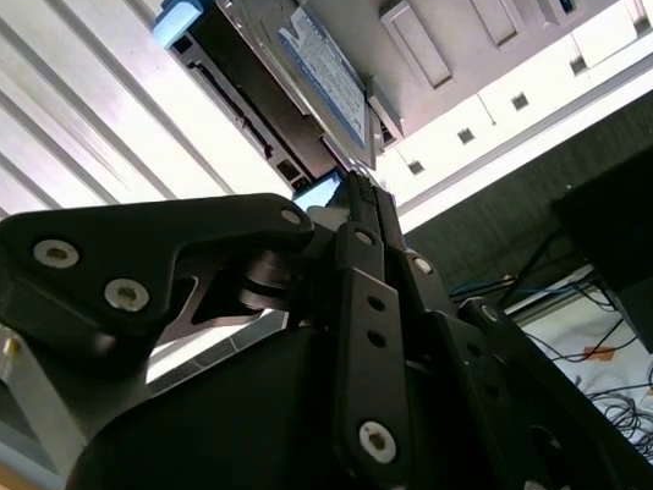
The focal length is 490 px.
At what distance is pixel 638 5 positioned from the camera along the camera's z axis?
277 mm

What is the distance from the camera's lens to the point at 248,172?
0.347m

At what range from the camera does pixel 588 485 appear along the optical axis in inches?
2.93

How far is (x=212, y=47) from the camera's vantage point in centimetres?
15.4

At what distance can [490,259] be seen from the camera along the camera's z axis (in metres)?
1.345

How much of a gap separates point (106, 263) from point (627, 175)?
131.0cm

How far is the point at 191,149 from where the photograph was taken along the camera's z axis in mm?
338

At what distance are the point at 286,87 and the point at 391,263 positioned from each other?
7.6cm

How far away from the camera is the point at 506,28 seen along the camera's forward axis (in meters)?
0.274

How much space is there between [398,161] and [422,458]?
0.931 feet

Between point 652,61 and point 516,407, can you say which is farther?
point 652,61

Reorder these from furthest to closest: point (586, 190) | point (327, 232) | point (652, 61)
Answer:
point (586, 190) > point (652, 61) > point (327, 232)

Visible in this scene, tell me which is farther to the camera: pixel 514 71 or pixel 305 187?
pixel 514 71

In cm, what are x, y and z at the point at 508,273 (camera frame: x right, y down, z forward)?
(51.4, 8.0, 136.7)

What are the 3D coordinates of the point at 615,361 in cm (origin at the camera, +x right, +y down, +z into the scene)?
(82.1, 33.0, 136.3)

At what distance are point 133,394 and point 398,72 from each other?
10.42 inches

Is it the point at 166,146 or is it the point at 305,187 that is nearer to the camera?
the point at 305,187

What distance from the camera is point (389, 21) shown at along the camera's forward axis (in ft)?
0.894

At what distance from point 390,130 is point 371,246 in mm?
178

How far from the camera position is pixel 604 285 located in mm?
1018

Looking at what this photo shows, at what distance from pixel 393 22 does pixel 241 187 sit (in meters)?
0.154

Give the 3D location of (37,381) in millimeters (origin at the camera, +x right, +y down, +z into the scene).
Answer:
(-43, 20, 71)

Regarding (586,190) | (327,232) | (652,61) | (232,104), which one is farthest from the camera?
(586,190)
